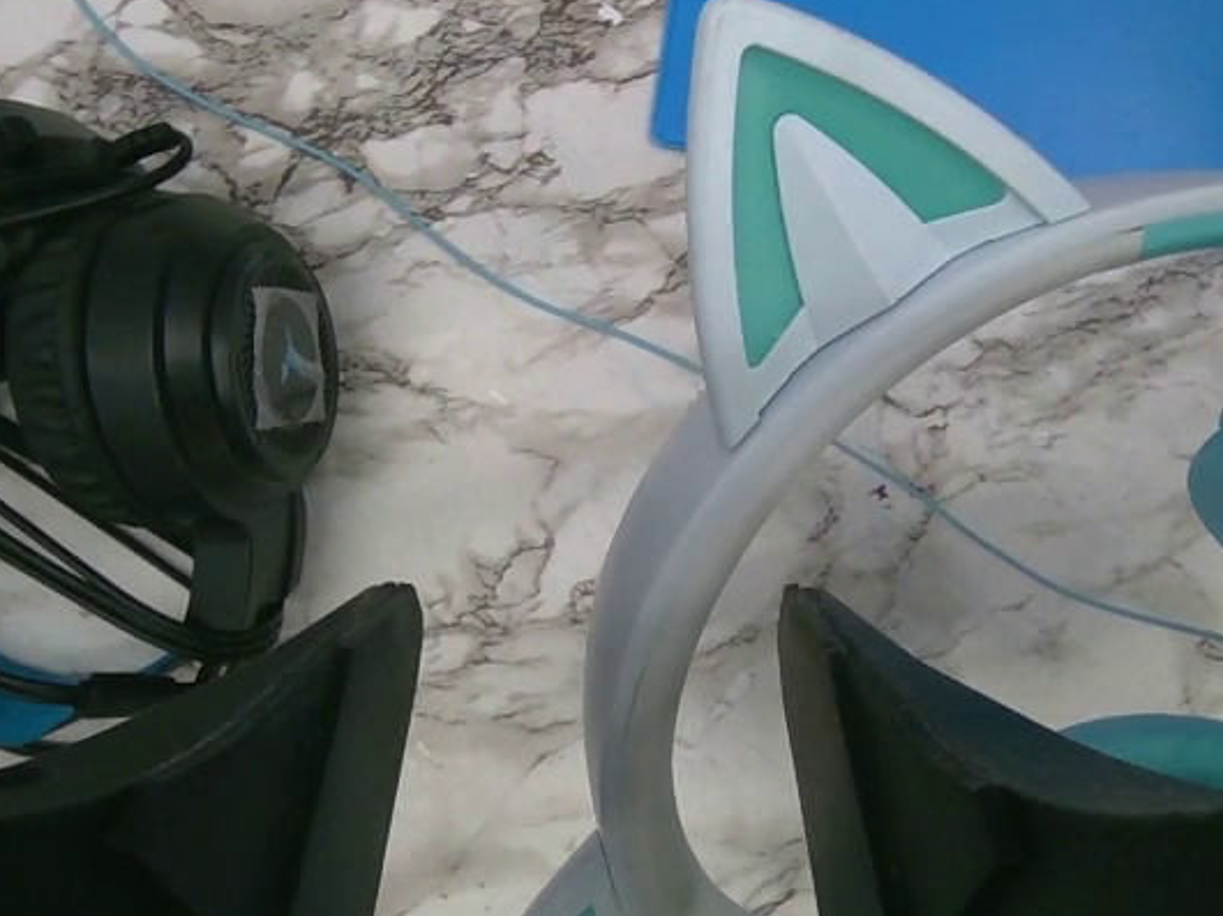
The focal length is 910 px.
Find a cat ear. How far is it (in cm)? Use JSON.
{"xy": [845, 171], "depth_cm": 10.7}
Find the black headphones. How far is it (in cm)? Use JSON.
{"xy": [158, 333], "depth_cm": 22.8}
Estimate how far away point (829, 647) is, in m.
0.11
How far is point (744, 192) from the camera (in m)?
0.11
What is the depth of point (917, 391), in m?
0.33
